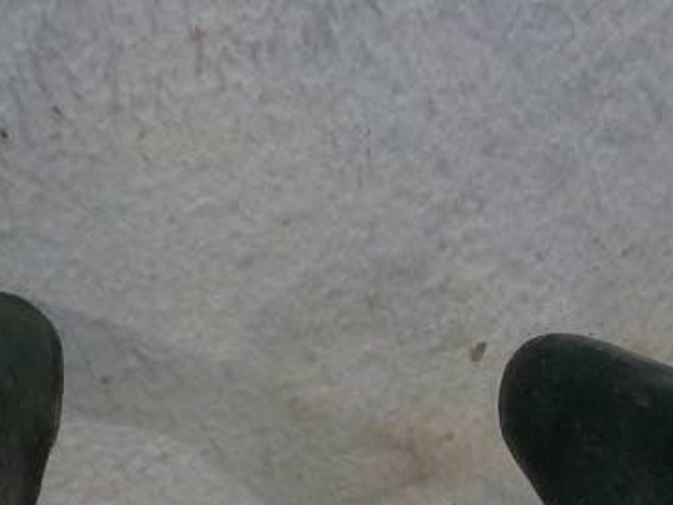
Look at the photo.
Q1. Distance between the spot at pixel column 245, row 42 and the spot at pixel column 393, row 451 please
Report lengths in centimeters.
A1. 8.3 cm

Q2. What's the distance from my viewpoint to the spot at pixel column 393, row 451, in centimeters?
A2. 14.3 cm

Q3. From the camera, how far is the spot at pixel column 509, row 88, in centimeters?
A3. 11.8 cm

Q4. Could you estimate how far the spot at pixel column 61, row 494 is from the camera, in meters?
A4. 0.113 m

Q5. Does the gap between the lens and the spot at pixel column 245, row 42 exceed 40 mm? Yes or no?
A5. Yes

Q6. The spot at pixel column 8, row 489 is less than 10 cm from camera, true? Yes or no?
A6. Yes

